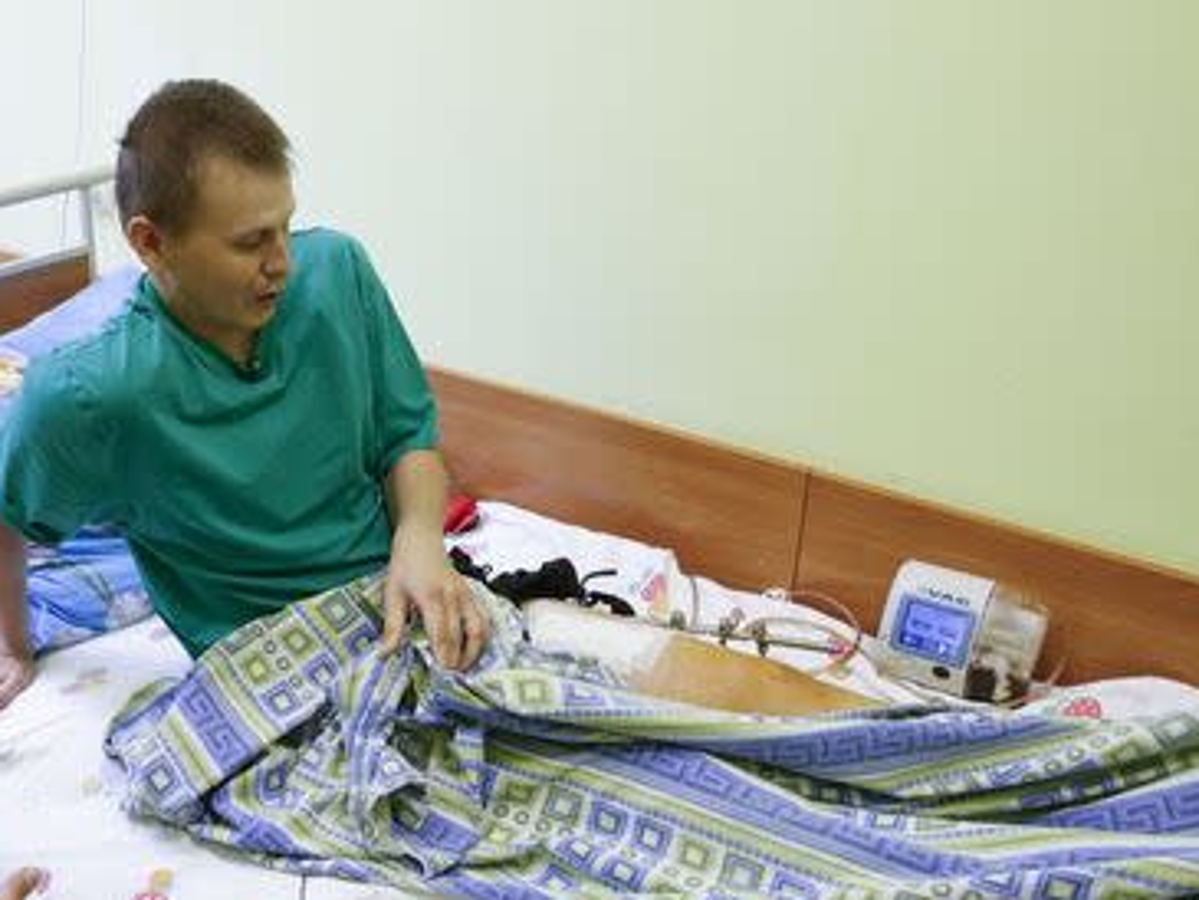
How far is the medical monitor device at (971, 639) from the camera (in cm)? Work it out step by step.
Endpoints: (882, 611), (1040, 655)
True span ~ 20.1 cm
Apparent span = sqrt((1040 - 882)**2 + (655 - 611)**2) = 164 px
Focal length ~ 1310 px
Distance from the camera = focal length * true span / apparent span = 1310 * 20.1 / 164 = 160.6 cm
